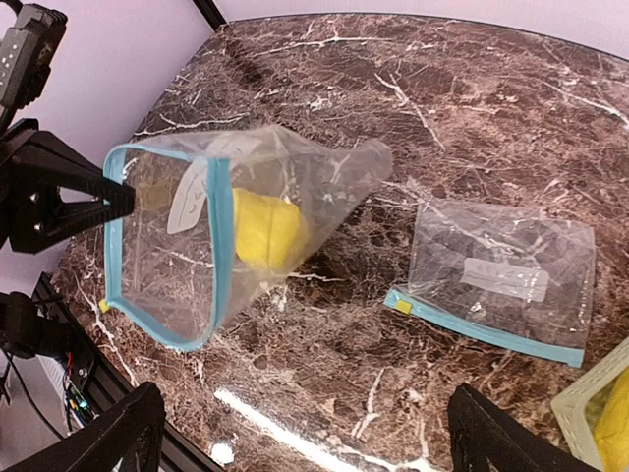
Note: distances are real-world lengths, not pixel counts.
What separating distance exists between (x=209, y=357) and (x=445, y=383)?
24.8 cm

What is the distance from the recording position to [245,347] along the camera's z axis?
1.126 feet

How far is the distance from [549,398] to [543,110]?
0.33m

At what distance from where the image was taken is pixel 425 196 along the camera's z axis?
0.34m

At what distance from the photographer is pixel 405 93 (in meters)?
0.40

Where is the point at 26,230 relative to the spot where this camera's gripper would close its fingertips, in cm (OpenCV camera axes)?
(-16.8, -5.6, 6.0)

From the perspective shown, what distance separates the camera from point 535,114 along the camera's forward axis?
1.071 feet

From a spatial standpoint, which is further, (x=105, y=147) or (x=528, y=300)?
(x=105, y=147)

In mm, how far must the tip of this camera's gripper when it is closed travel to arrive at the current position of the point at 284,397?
239

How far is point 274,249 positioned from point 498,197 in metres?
0.23

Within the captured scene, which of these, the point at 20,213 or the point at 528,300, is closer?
the point at 20,213

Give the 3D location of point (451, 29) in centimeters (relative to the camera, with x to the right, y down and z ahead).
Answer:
(22.9, -32.5, 42.7)

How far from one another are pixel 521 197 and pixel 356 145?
20.3 centimetres

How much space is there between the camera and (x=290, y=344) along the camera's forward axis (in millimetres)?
327

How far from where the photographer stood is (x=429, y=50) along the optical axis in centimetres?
42.2

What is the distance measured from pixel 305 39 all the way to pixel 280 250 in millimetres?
447

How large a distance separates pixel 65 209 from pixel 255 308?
8.89 inches

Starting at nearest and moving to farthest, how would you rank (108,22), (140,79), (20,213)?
1. (20,213)
2. (108,22)
3. (140,79)

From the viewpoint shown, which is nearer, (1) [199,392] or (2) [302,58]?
(1) [199,392]

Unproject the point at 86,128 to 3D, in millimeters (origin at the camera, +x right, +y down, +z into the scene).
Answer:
(-439, -218, 555)

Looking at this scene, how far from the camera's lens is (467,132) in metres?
0.35

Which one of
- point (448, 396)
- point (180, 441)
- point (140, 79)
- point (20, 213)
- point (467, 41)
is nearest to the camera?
point (20, 213)

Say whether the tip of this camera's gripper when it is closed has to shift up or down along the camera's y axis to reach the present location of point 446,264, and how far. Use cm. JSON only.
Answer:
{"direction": "up", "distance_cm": 2.6}

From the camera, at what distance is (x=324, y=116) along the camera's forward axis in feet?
1.43

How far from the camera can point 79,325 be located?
455mm

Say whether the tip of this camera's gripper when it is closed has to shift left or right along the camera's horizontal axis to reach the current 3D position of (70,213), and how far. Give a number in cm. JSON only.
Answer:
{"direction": "left", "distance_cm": 15.0}

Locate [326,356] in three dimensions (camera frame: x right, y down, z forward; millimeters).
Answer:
(20, 115, 310)
